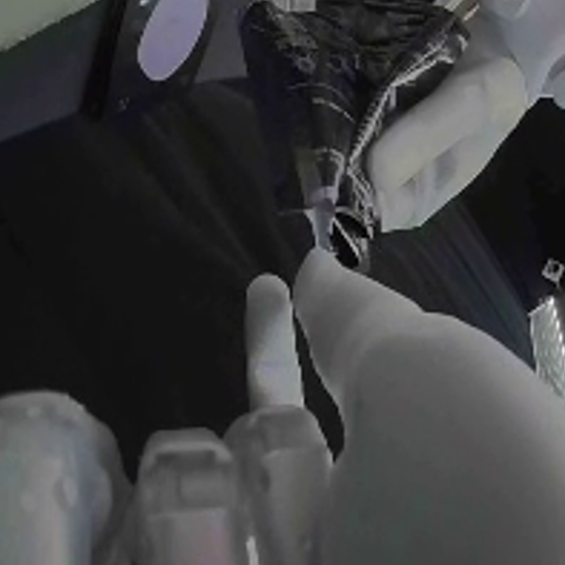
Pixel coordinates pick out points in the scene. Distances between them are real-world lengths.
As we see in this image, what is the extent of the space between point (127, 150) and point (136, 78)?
48.9 centimetres

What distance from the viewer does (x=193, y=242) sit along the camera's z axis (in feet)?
2.537

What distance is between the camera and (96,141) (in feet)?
2.358

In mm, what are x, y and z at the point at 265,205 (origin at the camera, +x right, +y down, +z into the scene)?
(-44, -156, 984)

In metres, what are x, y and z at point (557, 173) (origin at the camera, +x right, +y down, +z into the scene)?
(1.812, -0.692, 2.188)

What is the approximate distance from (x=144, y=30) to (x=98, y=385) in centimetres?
38.8

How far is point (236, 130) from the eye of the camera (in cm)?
107.3

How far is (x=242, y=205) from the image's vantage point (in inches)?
36.78

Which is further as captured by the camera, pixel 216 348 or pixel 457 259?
pixel 457 259

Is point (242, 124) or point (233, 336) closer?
point (233, 336)

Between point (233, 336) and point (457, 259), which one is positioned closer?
point (233, 336)

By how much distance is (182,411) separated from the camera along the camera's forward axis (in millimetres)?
589

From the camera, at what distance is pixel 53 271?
0.549 meters

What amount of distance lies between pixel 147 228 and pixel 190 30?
0.415 metres

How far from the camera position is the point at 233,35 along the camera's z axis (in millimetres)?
426

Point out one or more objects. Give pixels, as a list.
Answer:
- packet (322, 84)

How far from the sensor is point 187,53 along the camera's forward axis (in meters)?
0.365

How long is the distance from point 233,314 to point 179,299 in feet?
0.380
